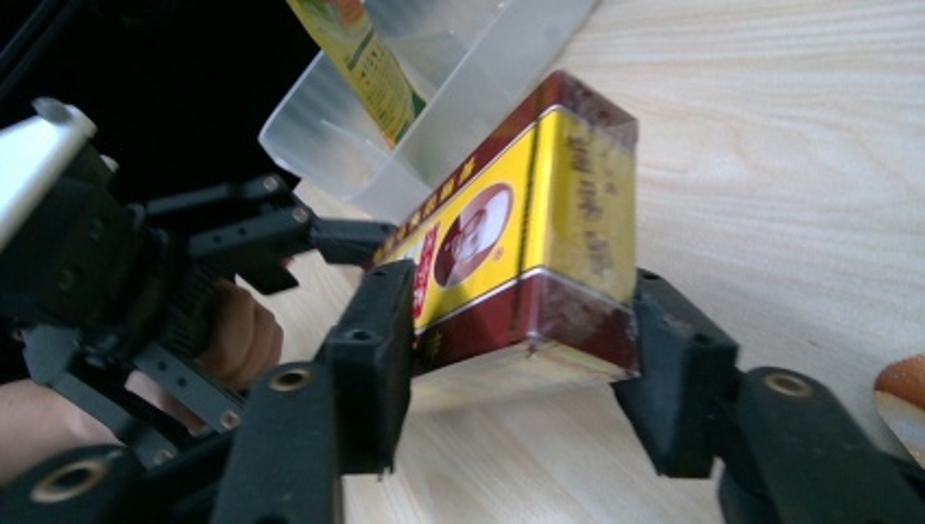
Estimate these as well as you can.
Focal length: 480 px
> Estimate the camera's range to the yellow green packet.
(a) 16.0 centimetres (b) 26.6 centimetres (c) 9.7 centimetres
(b) 26.6 centimetres
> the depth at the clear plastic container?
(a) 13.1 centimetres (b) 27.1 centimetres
(b) 27.1 centimetres
